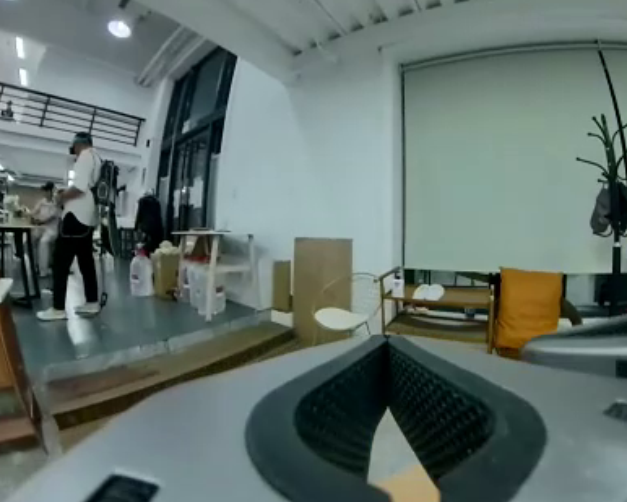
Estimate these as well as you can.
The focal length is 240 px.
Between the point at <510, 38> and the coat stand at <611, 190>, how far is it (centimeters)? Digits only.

143.4

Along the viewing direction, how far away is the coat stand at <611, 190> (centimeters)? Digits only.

64.9

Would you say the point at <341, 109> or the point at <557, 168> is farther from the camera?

point at <341, 109>

